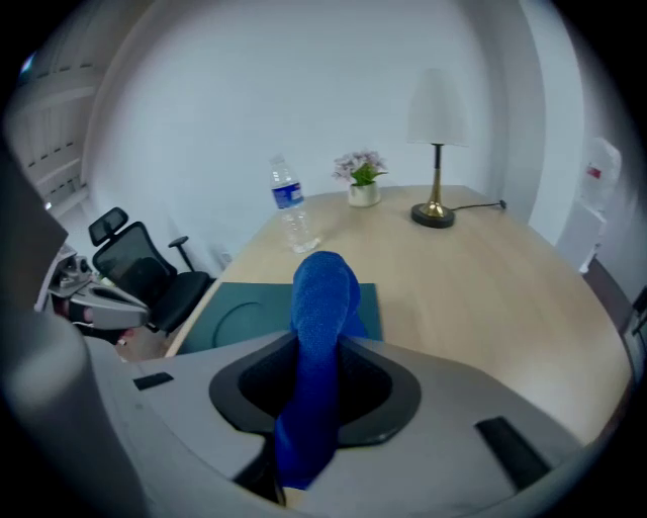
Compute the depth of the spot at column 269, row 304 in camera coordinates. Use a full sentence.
The picture puts the spot at column 269, row 304 at a depth of 18.5 cm.
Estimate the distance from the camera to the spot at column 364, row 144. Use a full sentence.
The distance between the lens and the spot at column 364, row 144 is 61.1 cm.
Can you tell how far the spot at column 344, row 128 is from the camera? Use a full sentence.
The spot at column 344, row 128 lies at roughly 58.2 cm from the camera.
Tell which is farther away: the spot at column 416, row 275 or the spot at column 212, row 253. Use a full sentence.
Between the spot at column 416, row 275 and the spot at column 212, row 253, the one lying at greater depth is the spot at column 212, row 253.
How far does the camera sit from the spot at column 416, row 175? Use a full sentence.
The depth of the spot at column 416, row 175 is 65.2 cm.
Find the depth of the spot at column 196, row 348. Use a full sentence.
The camera sees the spot at column 196, row 348 at a depth of 14.4 cm.
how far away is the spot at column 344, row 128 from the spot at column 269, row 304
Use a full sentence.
The direct distance between the spot at column 269, row 304 and the spot at column 344, row 128 works out to 79.5 cm.
